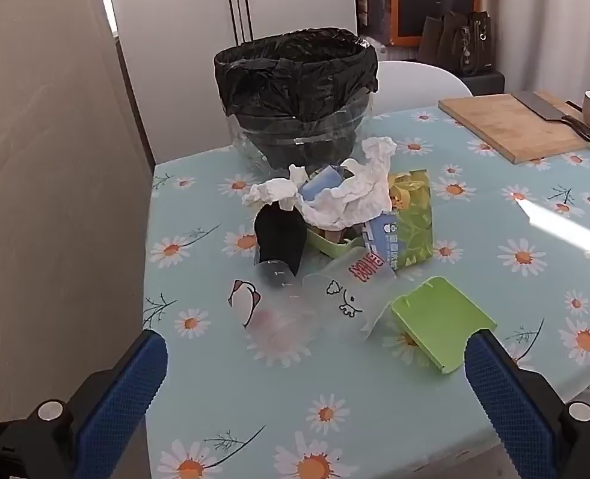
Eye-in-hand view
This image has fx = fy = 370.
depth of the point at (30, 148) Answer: about 20.7 in
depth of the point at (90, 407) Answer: about 2.8 in
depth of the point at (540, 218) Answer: about 17.1 in
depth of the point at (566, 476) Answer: about 1.7 in
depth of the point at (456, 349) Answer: about 12.0 in
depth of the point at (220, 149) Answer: about 26.4 in
